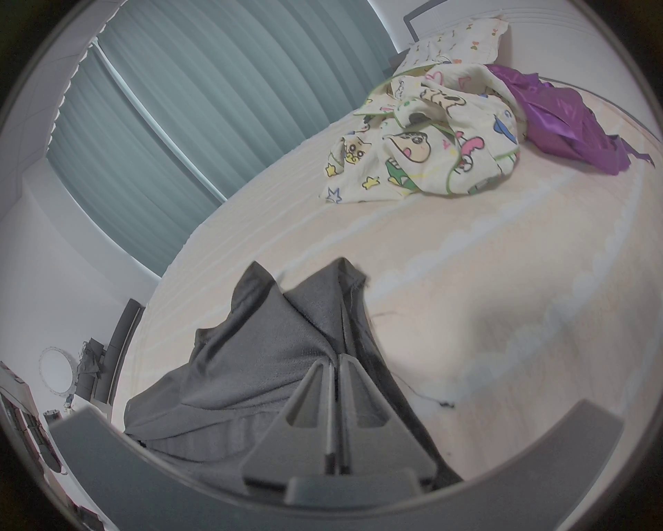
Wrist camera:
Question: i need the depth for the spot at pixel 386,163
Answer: 16.1 cm

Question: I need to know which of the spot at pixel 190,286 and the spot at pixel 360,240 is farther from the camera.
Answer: the spot at pixel 190,286

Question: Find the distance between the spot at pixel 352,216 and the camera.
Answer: 19.5 cm

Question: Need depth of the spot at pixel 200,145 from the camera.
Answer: 103.3 cm

